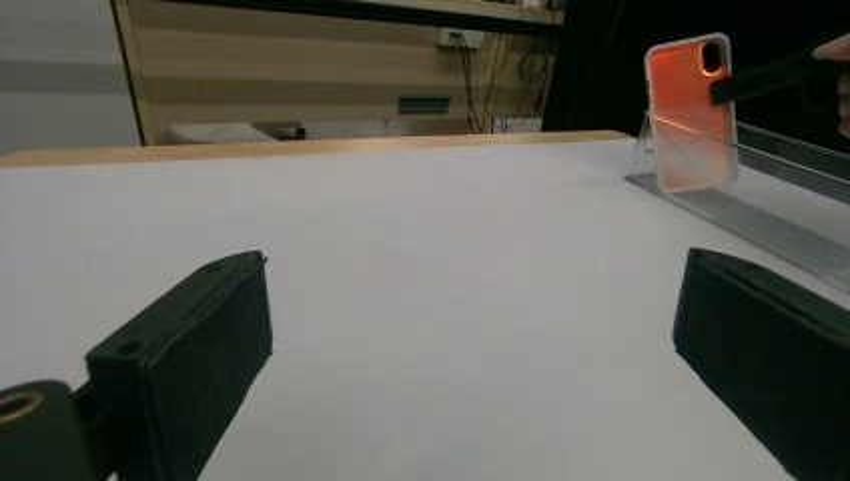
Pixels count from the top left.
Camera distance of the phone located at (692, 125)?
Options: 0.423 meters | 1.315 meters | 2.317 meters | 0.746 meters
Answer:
0.423 meters
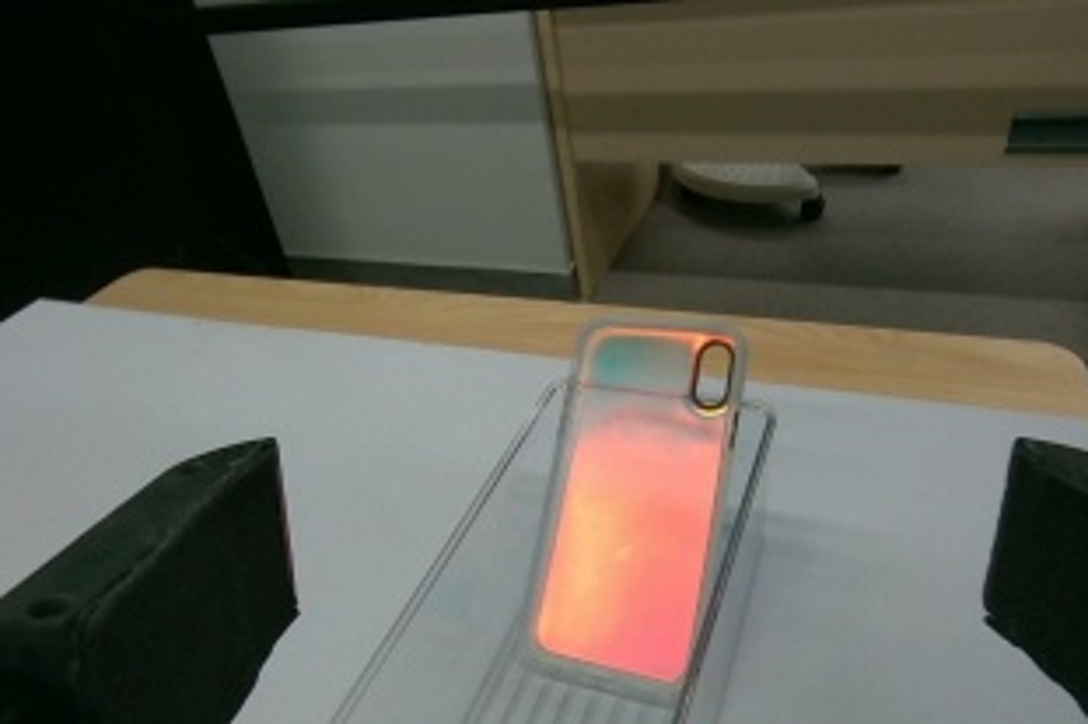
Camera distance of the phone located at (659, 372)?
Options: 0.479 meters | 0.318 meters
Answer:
0.318 meters
